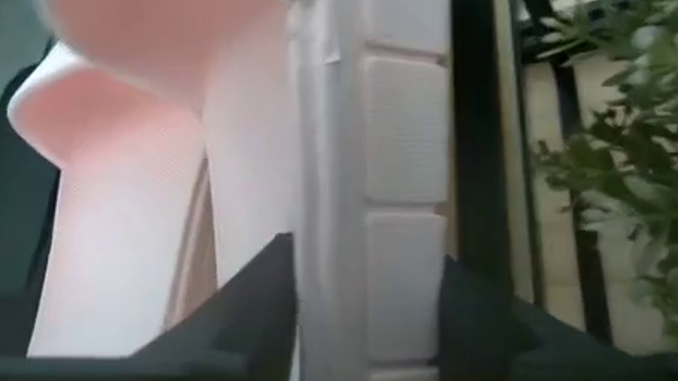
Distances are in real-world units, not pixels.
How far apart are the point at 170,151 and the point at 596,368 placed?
0.549 feet

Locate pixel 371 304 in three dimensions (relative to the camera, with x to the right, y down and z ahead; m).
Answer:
(0.005, 0.019, 0.082)

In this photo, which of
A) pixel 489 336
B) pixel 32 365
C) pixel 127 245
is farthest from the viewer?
pixel 127 245

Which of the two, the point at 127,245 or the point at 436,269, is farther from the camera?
the point at 127,245

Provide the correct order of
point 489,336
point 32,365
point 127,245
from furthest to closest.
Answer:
point 127,245, point 489,336, point 32,365

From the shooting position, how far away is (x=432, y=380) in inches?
3.39

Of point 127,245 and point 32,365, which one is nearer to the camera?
point 32,365

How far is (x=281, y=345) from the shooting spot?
7.7 cm

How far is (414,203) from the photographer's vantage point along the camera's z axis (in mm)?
86

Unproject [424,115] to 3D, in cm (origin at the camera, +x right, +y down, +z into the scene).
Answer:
(1.5, -1.3, 8.7)

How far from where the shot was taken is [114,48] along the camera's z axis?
0.15m

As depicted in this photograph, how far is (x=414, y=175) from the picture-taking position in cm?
8.6

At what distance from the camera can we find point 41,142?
0.20 metres

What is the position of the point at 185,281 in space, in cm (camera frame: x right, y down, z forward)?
(-5.5, 3.2, 17.2)

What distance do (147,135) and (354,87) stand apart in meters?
0.14

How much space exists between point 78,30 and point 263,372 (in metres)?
0.13

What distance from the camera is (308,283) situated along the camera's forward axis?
0.08 meters

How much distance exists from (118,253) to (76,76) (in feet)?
0.26

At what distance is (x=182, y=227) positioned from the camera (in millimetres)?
176

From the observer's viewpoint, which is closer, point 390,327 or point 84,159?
point 390,327

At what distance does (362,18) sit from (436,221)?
0.04m

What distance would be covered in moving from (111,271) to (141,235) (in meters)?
0.02

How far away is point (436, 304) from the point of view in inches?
3.39
